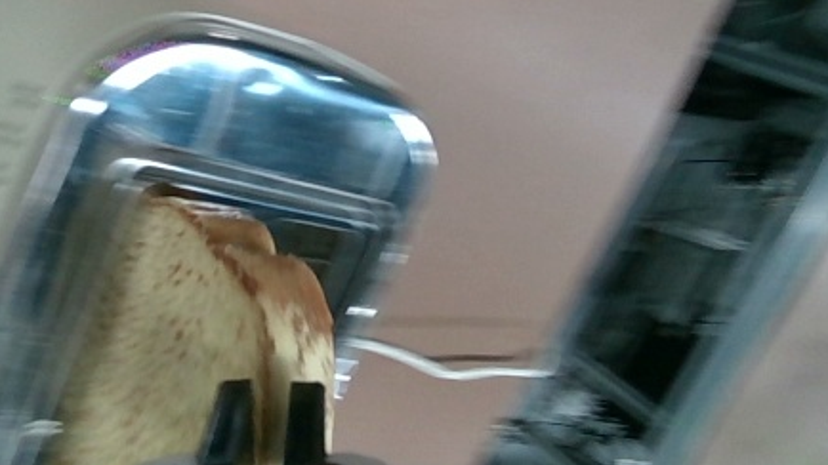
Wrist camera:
Q: I want to touch the bread seen at (178, 351). How should I move, in my own frame?
A: left by 2.4 centimeters, up by 0.9 centimeters, forward by 1.9 centimeters
